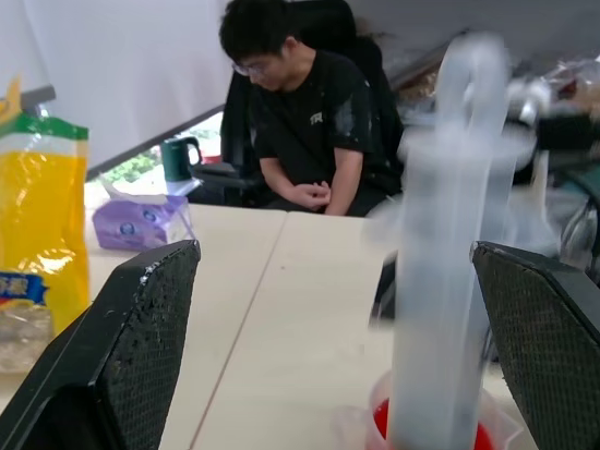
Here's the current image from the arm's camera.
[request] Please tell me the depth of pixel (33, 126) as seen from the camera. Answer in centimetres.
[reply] Looks like 41 cm.
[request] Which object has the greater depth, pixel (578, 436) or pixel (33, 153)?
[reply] Pixel (33, 153) is further.
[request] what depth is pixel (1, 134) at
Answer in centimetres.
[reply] Its depth is about 41 cm.
